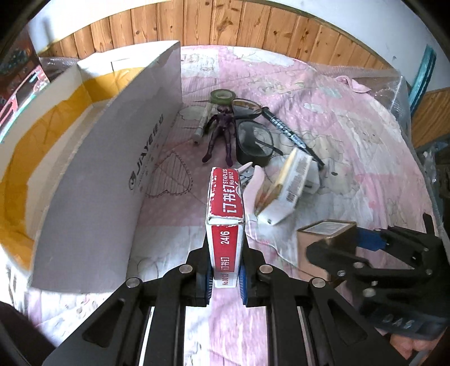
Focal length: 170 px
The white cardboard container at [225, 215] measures 1.4 centimeters across.
